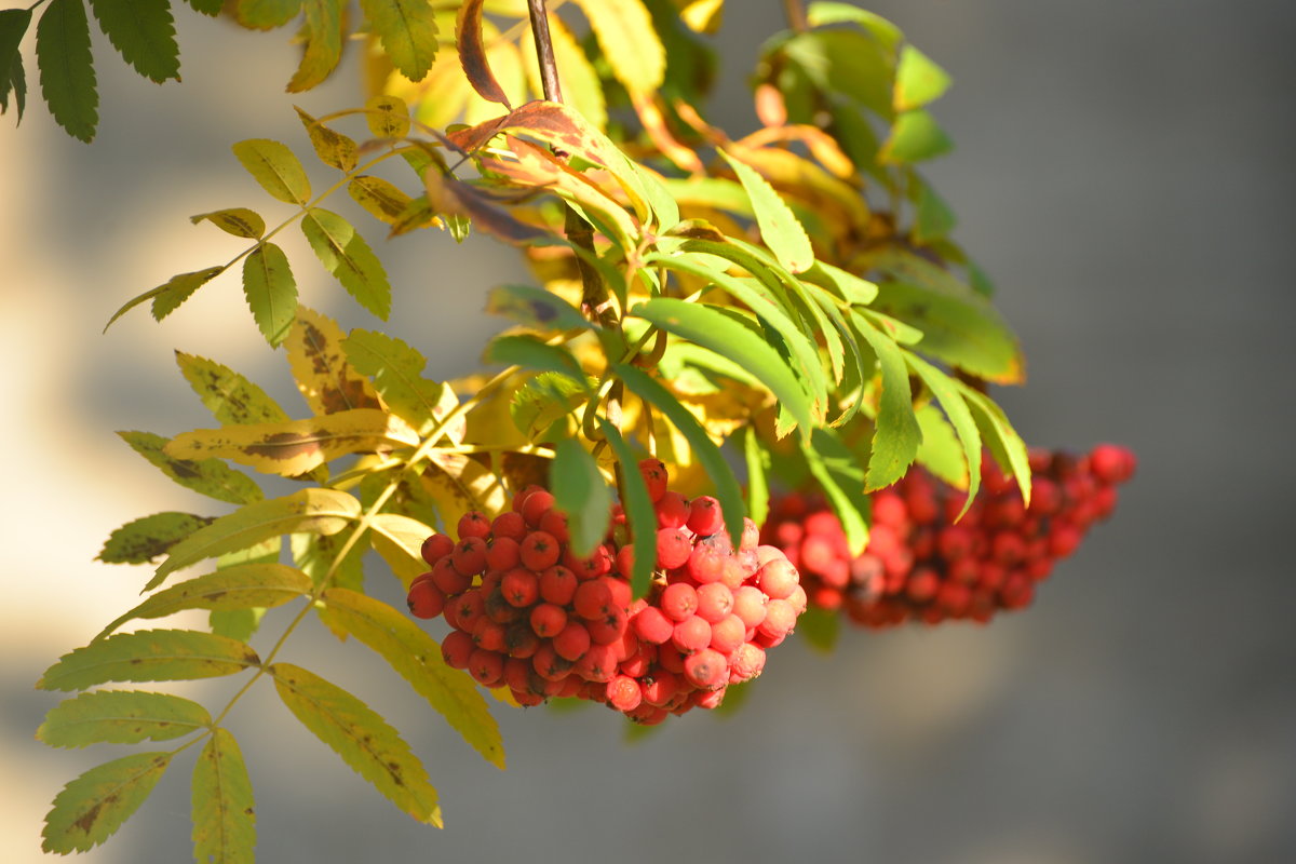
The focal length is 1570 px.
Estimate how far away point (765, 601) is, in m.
0.340
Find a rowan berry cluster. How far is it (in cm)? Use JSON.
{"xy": [595, 604], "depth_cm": 32.0}
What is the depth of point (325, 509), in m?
0.359
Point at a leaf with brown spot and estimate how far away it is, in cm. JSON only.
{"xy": [298, 442], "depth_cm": 35.5}
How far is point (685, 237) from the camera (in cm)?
34.8
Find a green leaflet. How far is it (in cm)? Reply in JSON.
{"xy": [148, 658], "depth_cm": 34.5}
